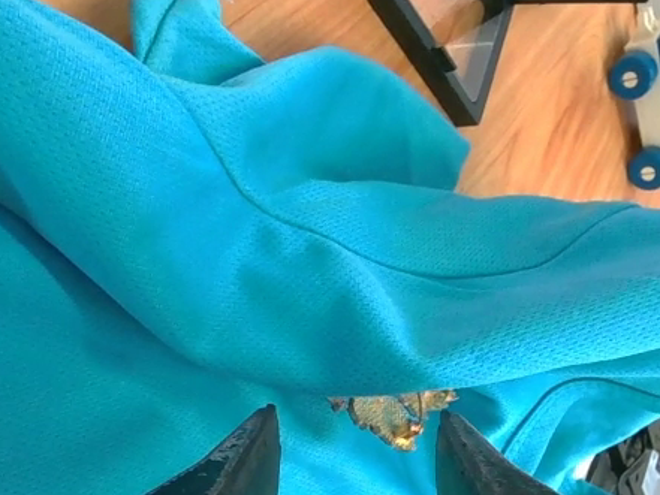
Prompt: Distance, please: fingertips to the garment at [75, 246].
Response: approximately 7.0 centimeters

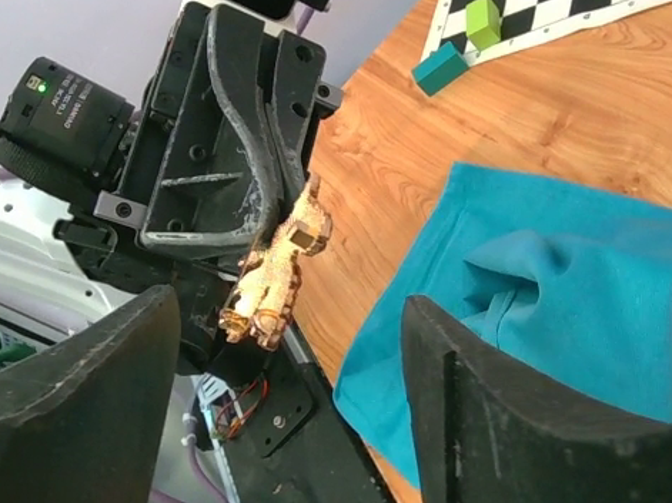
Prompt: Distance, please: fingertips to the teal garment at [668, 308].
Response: approximately 18.9 centimeters

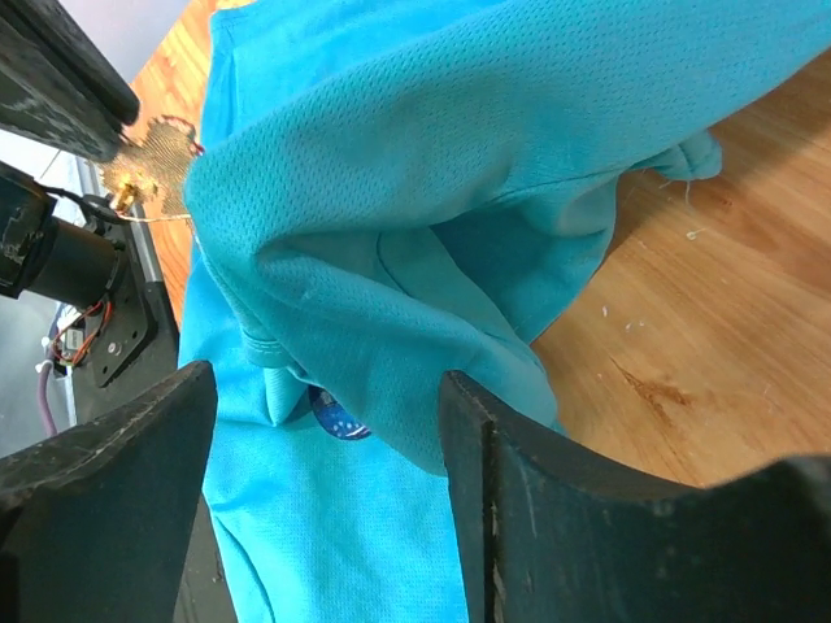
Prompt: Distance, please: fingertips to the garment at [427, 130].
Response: approximately 6.7 centimeters

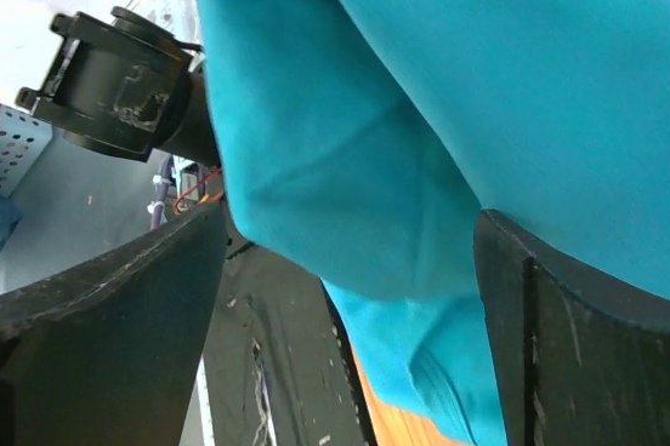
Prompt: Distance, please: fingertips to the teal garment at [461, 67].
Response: approximately 5.2 centimeters

